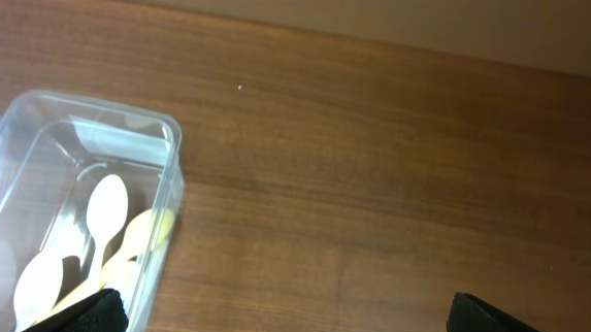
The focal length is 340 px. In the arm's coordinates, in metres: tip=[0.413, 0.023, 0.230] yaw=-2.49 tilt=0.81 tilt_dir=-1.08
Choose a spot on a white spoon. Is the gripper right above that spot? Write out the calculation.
White spoon: pixel (108, 199)
Spot straight below the gripper: (245, 311)
Error right in the image ≈ -0.134 m
Error up in the image ≈ 0.097 m
Image right, in the arm's axes = (cos(yaw), sin(yaw)) = (cos(-2.49), sin(-2.49)) = (-0.795, -0.606)
Image up, in the arm's axes = (-sin(yaw), cos(yaw)) = (0.606, -0.795)
Move = error right * image right + error up * image up = -0.134 * (-0.795, -0.606) + 0.097 * (0.606, -0.795) = (0.165, 0.004) m
Target = tip + move = (0.413, 0.023) + (0.165, 0.004) = (0.578, 0.027) m
Distance to move = sqrt(0.165^2 + 0.004^2) = 0.165 m
Lined up (within 0.02 m)? 0.165 >= 0.02, so no
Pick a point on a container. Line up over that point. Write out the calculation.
Container: pixel (74, 139)
Spot straight below the gripper: (245, 311)
Error right in the image ≈ -0.169 m
Error up in the image ≈ 0.151 m
Image right, in the arm's axes = (cos(yaw), sin(yaw)) = (cos(-2.49), sin(-2.49)) = (-0.795, -0.606)
Image up, in the arm's axes = (-sin(yaw), cos(yaw)) = (0.606, -0.795)
Move = error right * image right + error up * image up = -0.169 * (-0.795, -0.606) + 0.151 * (0.606, -0.795) = (0.226, -0.018) m
Target = tip + move = (0.413, 0.023) + (0.226, -0.018) = (0.639, 0.005) m
Distance to move = sqrt(0.226^2 + (-0.018)^2) = 0.227 m
Lined up already (within 0.02 m)? 0.227 >= 0.02, so no
